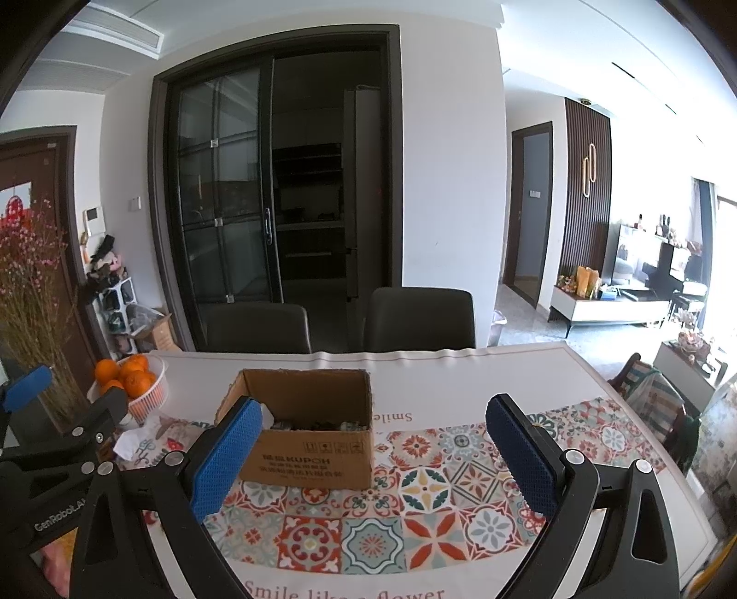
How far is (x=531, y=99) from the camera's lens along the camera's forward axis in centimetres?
209.3

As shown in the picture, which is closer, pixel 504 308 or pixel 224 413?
pixel 224 413

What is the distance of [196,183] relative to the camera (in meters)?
1.348

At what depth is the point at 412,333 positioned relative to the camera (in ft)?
3.099

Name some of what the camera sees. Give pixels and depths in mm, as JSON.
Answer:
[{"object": "patterned tile runner", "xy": [414, 515], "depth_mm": 357}, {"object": "open brown cardboard box", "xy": [311, 455], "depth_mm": 361}]

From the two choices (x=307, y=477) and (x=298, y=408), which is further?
(x=298, y=408)

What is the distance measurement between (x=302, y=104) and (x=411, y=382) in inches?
133.24

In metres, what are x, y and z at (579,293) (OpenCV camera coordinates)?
(1.916, -0.219, 2.119)

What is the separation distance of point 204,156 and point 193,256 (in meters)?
0.644

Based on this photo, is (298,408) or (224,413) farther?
(298,408)

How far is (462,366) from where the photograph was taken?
723 millimetres

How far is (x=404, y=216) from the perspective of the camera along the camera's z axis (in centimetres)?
140.8

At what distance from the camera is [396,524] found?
0.345 meters

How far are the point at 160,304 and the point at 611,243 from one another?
407.1 cm

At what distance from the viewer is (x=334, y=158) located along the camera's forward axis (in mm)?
3010

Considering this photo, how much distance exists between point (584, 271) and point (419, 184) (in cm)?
184.3

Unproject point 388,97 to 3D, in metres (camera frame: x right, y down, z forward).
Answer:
(0.085, -1.179, 1.192)

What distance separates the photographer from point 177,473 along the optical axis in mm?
58
